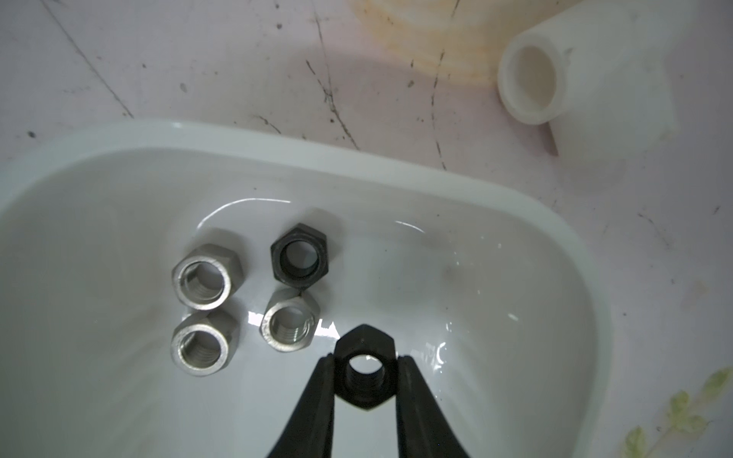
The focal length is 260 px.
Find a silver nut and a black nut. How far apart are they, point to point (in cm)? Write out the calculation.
Silver nut: pixel (207, 275), depth ≈ 11.3 cm
Black nut: pixel (299, 277), depth ≈ 11.3 cm
Offset in the image plane ≈ 4.1 cm
Depth offset = 11.3 − 11.3 = 0.0 cm
Straight-line distance = √(offset in the image plane² + depth offset²) = √(4.1² + 0.0²) = 4.1 cm
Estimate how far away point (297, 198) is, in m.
0.118
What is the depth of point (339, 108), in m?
0.116
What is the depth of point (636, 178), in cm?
13.9
